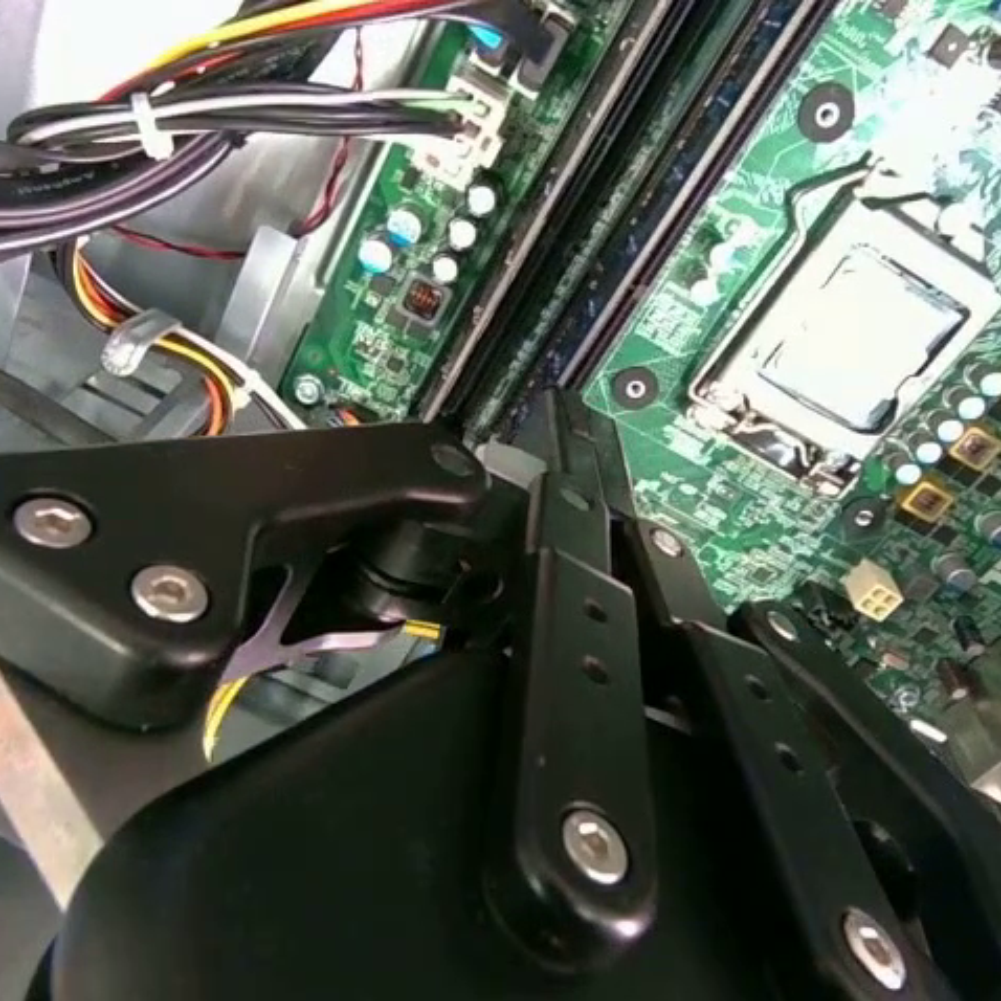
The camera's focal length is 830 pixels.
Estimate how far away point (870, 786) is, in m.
0.10
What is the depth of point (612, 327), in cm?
20.0
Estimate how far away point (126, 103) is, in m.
0.13
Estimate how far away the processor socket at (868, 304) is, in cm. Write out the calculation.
Actual size ≈ 7.2 cm
Edge pixels: (780, 467), (927, 196)
Size in the image = √((927 − 780)² + (467 − 196)²) = 308 px
Depth = focal length × actual size ÷ size in the image = 830 × 7.2 ÷ 308 = 19.4 cm
